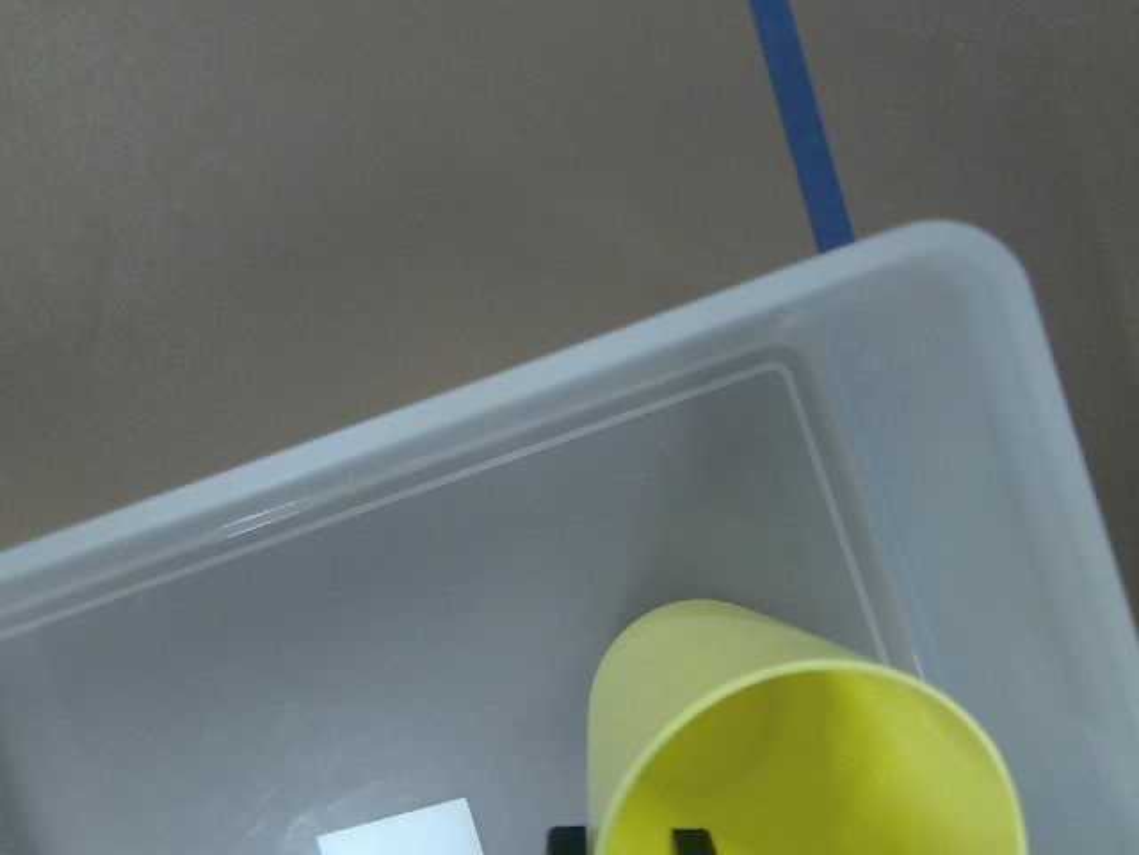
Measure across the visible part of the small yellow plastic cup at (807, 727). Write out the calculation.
Real size: about 8.7 cm
Edge pixels: (588, 727), (981, 727)
Apparent size = 981 - 588 = 393 px
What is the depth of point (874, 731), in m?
0.19
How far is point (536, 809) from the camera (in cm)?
23.1
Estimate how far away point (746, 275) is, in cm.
22.2
